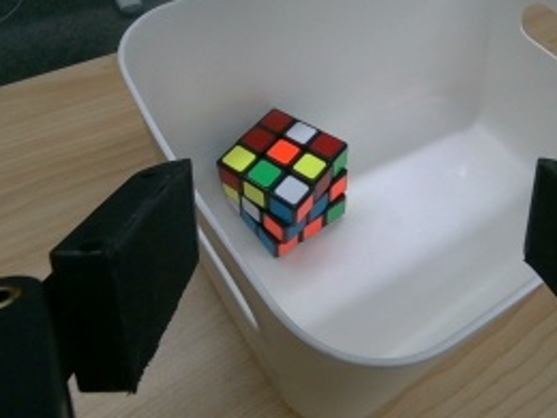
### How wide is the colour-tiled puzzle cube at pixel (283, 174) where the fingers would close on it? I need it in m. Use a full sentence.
The width of the colour-tiled puzzle cube at pixel (283, 174) is 0.076 m.

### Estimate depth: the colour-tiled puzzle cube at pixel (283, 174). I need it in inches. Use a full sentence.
The camera is separated from the colour-tiled puzzle cube at pixel (283, 174) by 10.3 in.

